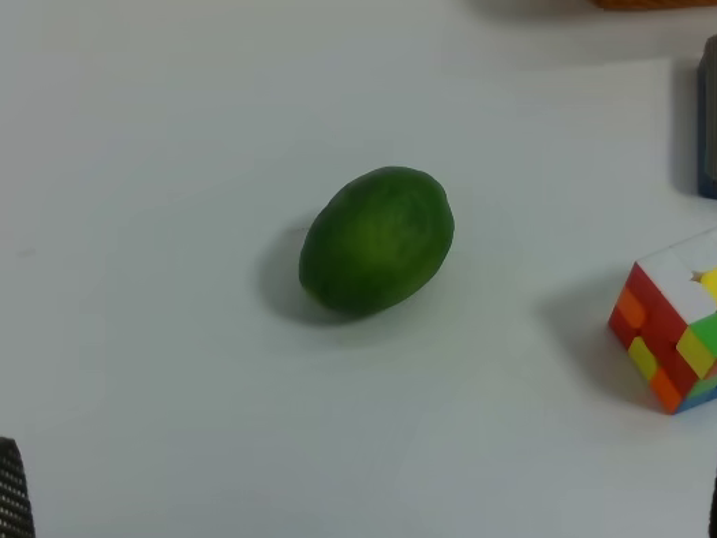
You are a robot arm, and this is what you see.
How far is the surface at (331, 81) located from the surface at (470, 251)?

About 12.8 cm

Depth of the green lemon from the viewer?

About 32.0 cm

